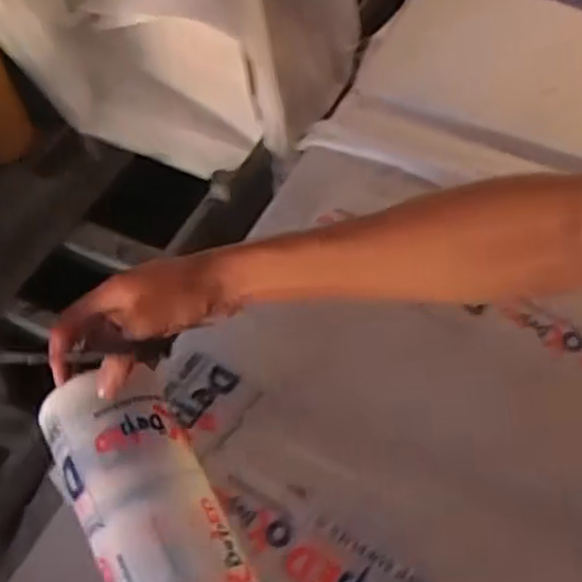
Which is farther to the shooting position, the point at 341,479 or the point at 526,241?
the point at 341,479

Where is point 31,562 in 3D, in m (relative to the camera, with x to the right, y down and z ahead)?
(-0.234, 0.247, 0.664)

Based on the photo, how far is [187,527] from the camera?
51.8cm

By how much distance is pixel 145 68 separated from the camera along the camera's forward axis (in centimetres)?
94.6

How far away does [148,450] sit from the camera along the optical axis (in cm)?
54.4

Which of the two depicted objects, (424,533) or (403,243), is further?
(424,533)

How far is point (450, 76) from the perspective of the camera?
1.03m

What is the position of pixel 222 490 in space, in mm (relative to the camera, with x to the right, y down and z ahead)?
(-65, 191, 691)

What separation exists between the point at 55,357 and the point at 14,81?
44.1 centimetres

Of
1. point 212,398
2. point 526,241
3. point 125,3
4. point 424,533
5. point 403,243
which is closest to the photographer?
point 526,241

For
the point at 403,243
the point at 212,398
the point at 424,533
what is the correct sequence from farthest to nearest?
the point at 212,398 → the point at 424,533 → the point at 403,243

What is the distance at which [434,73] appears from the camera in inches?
40.57

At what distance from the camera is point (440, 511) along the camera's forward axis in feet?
2.18

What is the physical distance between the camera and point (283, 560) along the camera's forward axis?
65.1cm

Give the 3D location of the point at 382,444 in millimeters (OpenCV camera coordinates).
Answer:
(94, 157, 730)

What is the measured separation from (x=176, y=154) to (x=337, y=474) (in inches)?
18.55

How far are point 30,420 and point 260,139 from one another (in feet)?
1.42

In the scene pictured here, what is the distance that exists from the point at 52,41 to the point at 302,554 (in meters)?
0.64

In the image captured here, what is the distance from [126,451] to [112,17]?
0.55 m

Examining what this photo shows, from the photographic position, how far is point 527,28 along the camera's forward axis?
1045mm

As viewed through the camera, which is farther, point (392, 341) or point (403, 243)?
point (392, 341)

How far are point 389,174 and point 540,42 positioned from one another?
0.33 m

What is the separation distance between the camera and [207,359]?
30.64 inches
